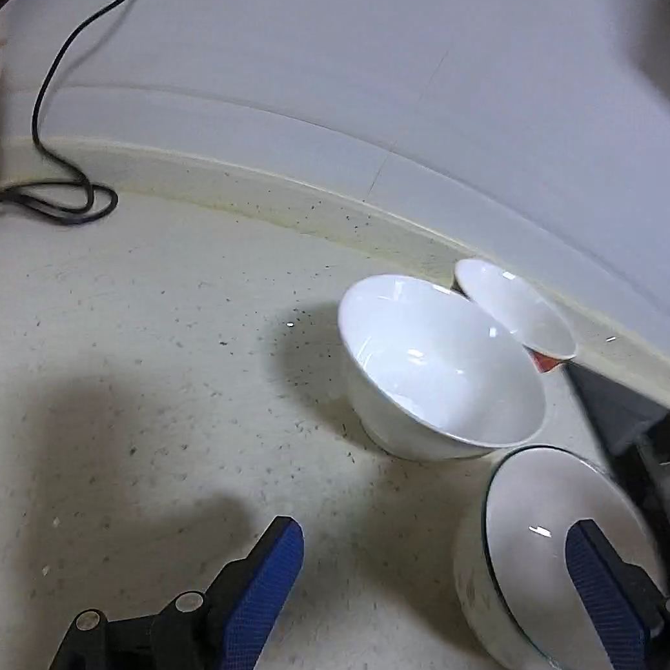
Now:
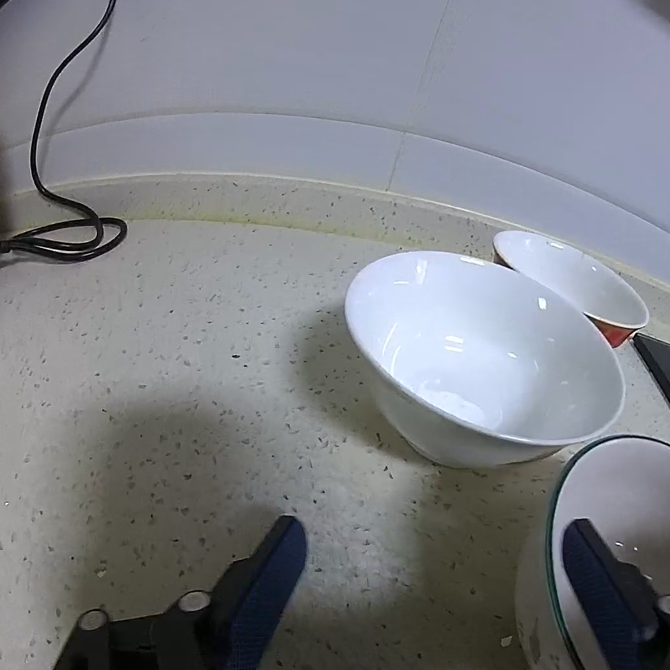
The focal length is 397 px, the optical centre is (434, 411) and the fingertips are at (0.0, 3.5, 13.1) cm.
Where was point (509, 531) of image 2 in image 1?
[446, 512]
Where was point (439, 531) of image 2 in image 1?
[391, 508]
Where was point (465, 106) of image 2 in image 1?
[449, 136]
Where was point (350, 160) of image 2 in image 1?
[336, 169]
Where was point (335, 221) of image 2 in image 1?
[312, 223]
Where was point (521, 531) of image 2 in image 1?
[457, 513]
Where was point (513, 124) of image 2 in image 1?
[488, 159]
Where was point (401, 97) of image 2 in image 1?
[394, 118]
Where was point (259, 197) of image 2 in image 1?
[246, 190]
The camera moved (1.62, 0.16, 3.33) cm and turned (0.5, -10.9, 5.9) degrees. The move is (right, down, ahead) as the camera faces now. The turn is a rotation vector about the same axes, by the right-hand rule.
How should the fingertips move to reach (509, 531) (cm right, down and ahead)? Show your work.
In image 1: (446, 512)
Lens distortion: too large to triangulate
Depth by eye: about 14.8 cm
Right of the camera: about 2.9 cm
Down from the camera: about 4.7 cm
From the fingertips = (right, down, depth) - fingertips = (2.9, 4.7, 14.8) - (0.0, 3.5, 13.1) = (2.9, 1.2, 1.7) cm
Between the fingers? maybe
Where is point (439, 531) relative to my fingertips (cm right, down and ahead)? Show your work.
In image 1: (391, 508)
Lens distortion: small
Corrected for the turn = (391, 508) rotated by (-0.5, 10.9, -5.9) degrees = (477, 512)
Parallax in x = 477 - 439 = 38 px
Pixels from centre = 477 - 434 = 43 px
Depth = (focal length * move right - pixels from centre * move ahead) / parallax = (397 * 1.62 - 43 * 3.33) / 38 = (643.14 - 143.19) / 38 = 499.95 / 38 = 13.2 cm
Right of the camera = (x - centre x) * depth / focal length = (439 - 434) * 13.2 / 397 = 0.2 cm
Down from the camera = (y - centre y) * depth / focal length = (531 - 411) * 13.2 / 397 = 4.0 cm
From the fingertips = (right, down, depth) - fingertips = (0.2, 4.0, 13.2) - (0.0, 3.5, 13.1) = (0.2, 0.5, 0.1) cm
Between the fingers? yes
